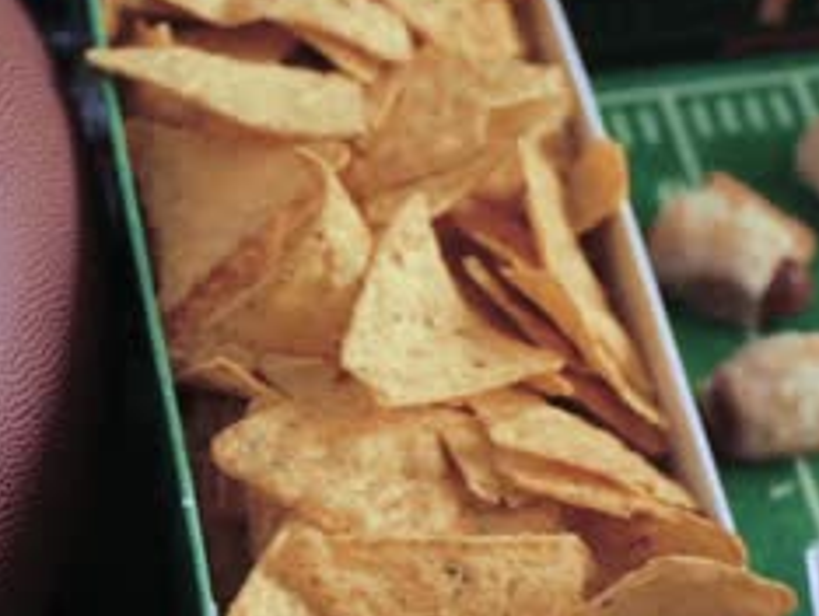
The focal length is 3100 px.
[request] Find the depth of the pile of tortilla chips at x=393, y=278. Measure in mm. Tell me briefly.
[reply] Depth: 735 mm.
